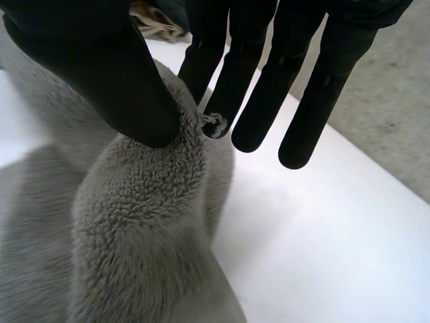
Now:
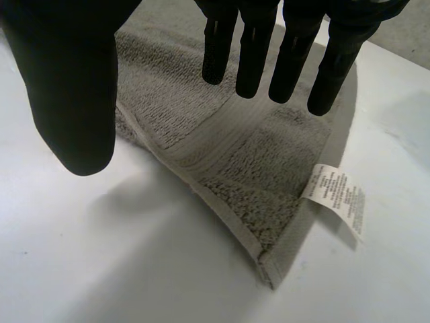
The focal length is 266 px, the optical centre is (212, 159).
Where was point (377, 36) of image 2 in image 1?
[415, 184]
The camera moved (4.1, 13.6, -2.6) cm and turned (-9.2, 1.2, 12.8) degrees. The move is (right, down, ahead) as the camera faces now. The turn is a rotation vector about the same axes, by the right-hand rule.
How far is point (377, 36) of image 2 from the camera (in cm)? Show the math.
Same point in image 1: (415, 184)
Lens distortion: small
Without the rotation = (415, 184) rotated by (9.2, -1.2, -12.8) degrees = (404, 97)
Disparity in y = 97 - 36 = 61 px
Pixels from centre = 97 - 159 = -62 px
Depth = (focal length * move down - pixels from centre * move ahead) / disparity = (266 * 13.6 - (-62) * (-2.6)) / 61 = (3617.6 - 161.2) / 61 = 3456.4 / 61 = 56.7 cm
